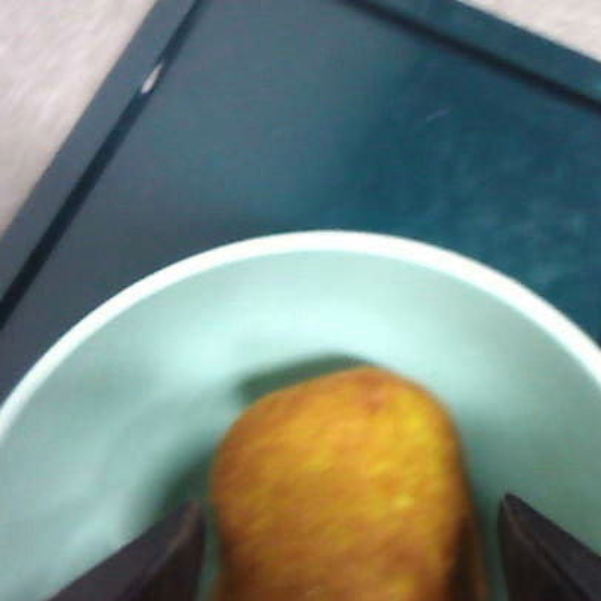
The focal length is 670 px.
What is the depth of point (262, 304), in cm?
13.6
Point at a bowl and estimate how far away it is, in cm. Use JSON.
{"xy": [108, 430], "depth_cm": 13.7}
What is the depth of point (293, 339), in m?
0.148
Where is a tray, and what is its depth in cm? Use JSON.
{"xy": [358, 133], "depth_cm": 19.0}
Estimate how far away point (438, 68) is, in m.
0.195
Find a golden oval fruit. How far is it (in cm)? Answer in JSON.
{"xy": [347, 541], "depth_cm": 12.0}
